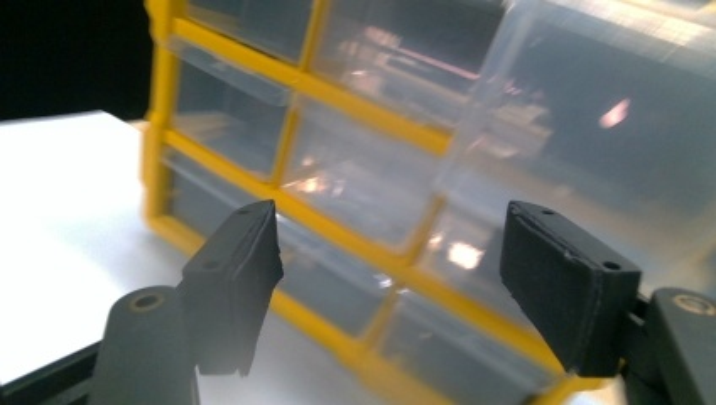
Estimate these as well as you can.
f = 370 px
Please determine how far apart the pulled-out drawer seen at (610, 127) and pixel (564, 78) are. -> approximately 33 mm
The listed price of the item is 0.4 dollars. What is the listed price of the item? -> The listed price of the item is 0.4 dollars.
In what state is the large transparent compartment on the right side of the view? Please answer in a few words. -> Pulled out
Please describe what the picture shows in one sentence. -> The picture shows a dark gripper in front of a yellow-framed cabinet with transparent drawers, standing on a pale surface.
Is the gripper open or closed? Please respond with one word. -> Open
